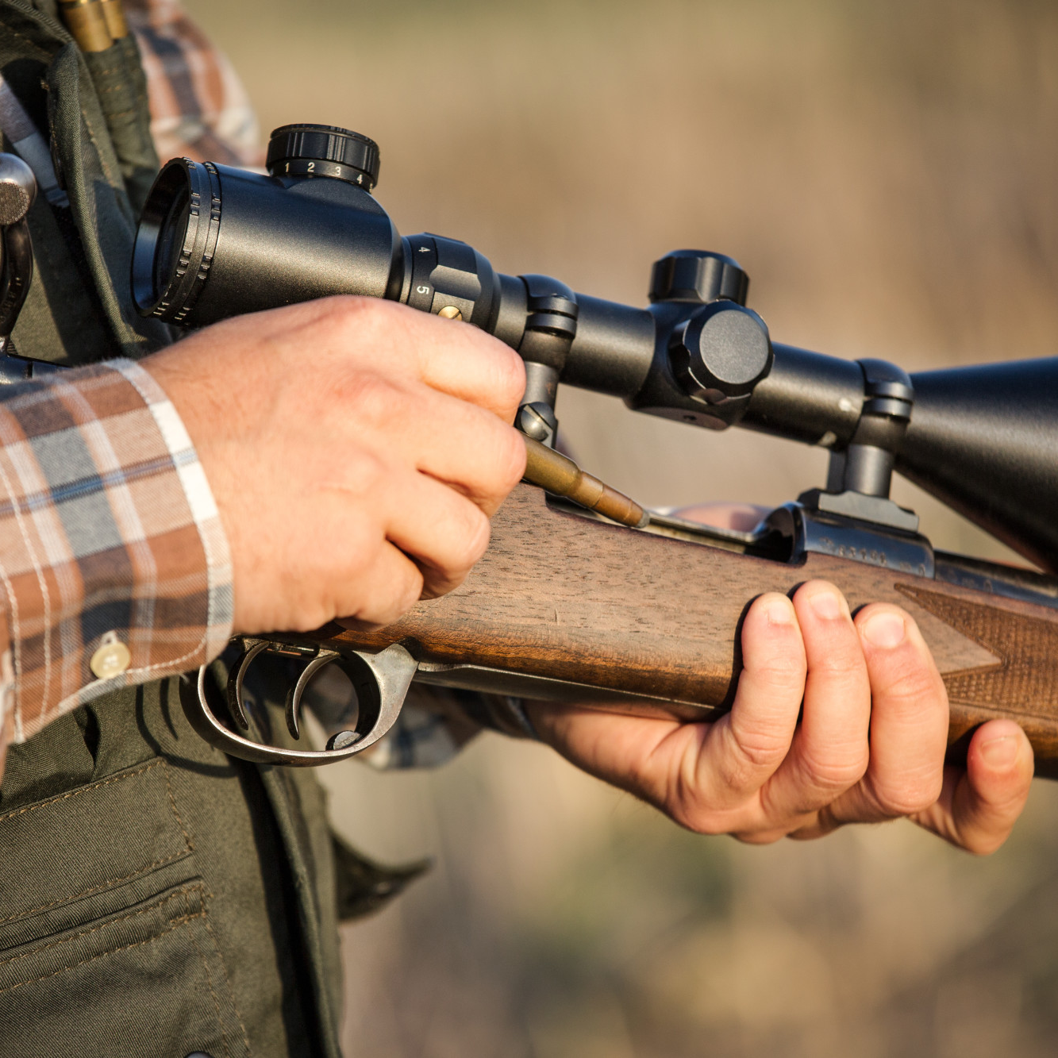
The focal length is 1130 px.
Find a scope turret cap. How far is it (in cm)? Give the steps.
Pixel: (324, 155)
Opposite edges: (270, 147), (378, 163)
Size in pixels = √((378 - 270)² + (163 - 147)²) = 109 px
Actual size ≈ 3.3 cm
Depth = focal length × actual size / size in pixels = 1130 × 3.3 / 109 = 34.2 cm
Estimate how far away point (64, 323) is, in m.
0.37
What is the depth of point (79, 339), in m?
0.38
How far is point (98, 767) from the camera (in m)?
0.35
